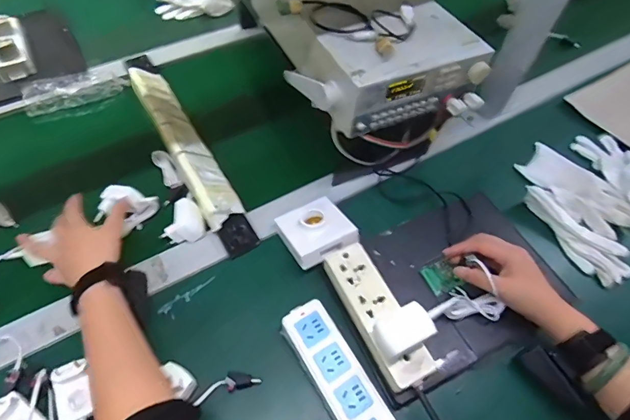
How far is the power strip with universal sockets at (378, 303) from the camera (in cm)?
48.8
